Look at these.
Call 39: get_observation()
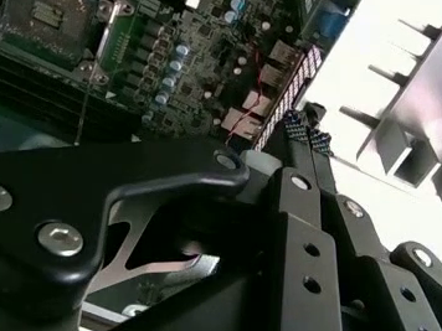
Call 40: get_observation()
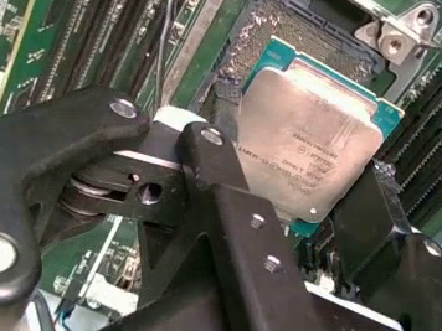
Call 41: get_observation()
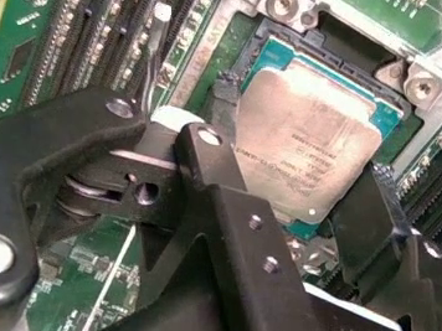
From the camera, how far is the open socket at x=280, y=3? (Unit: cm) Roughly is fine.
13 cm.
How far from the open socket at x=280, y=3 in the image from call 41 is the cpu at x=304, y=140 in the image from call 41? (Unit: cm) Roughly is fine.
4 cm.
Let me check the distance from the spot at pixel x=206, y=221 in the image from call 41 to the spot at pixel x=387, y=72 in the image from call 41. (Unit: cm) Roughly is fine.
8 cm.
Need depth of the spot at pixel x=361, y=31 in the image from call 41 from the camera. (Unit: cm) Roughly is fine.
13 cm.
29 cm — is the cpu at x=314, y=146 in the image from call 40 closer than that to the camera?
Yes.
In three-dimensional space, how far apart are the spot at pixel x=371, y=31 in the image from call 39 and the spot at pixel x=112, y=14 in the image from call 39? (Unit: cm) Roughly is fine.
21 cm.
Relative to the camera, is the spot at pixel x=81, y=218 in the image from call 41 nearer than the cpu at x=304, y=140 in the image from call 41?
Yes.
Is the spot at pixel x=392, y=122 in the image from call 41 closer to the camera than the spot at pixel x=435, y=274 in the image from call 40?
No.
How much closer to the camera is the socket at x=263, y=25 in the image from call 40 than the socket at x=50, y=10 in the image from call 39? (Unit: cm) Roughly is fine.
18 cm.
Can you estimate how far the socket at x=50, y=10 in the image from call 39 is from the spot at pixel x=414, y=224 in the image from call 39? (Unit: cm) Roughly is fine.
34 cm.
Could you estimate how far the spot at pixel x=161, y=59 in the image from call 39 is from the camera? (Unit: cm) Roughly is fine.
35 cm.
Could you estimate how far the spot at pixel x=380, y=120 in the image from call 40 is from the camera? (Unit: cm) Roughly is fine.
14 cm.
